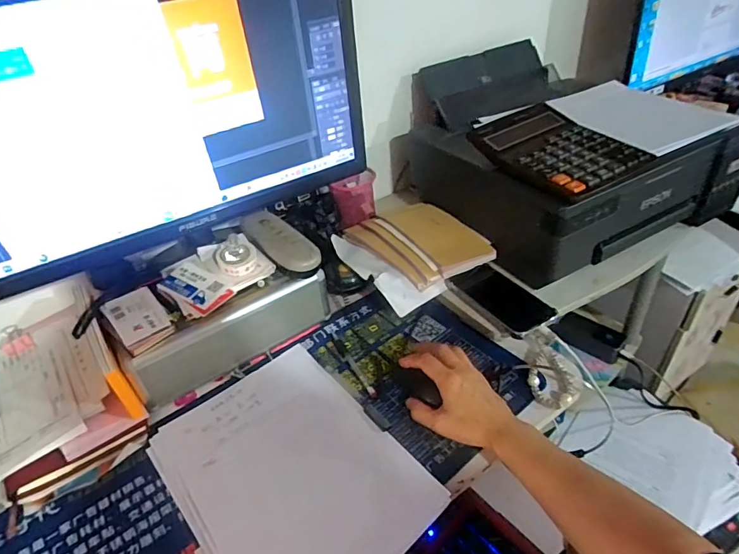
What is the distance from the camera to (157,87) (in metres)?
0.493

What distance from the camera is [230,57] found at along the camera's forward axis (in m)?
0.515

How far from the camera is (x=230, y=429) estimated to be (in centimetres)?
55.8

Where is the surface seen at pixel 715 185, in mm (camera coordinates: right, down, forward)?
(549, -145, 736)

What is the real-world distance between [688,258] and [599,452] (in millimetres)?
532

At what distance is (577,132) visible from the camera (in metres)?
0.668

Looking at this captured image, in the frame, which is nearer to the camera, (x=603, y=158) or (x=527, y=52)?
(x=603, y=158)

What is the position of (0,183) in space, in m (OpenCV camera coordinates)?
(-0.384, -0.097, 0.470)

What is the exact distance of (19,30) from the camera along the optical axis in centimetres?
40.8

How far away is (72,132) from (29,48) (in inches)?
3.28

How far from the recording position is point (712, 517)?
0.813m

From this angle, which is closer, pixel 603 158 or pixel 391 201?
pixel 603 158

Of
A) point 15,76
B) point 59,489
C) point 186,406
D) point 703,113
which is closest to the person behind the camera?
point 15,76

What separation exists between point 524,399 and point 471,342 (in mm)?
110

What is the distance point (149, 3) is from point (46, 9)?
0.089 m

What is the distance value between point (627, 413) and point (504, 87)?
0.702m

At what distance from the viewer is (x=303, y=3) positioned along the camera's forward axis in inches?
20.65

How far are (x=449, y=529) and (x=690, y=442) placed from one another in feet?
2.121

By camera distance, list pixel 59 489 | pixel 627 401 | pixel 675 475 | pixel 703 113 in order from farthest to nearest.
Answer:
pixel 627 401
pixel 675 475
pixel 703 113
pixel 59 489

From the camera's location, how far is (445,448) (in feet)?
1.690

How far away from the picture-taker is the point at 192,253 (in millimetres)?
665

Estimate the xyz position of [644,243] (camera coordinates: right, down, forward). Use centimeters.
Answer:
(42.9, -5.2, 72.5)
